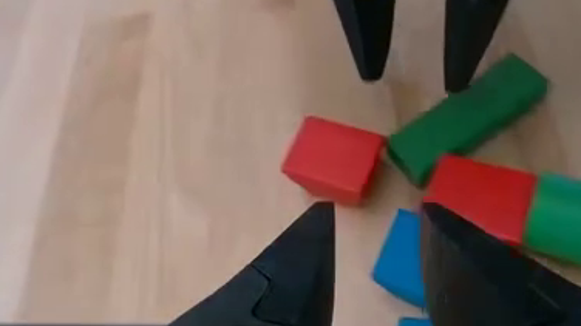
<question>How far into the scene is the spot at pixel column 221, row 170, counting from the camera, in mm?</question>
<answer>248</answer>
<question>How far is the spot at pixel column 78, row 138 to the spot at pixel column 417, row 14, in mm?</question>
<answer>198</answer>
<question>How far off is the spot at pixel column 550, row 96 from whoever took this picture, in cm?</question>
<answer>22.0</answer>
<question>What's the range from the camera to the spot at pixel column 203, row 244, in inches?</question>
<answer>9.1</answer>
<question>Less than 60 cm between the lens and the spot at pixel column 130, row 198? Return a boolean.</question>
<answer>True</answer>
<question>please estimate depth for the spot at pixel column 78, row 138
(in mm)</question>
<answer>283</answer>
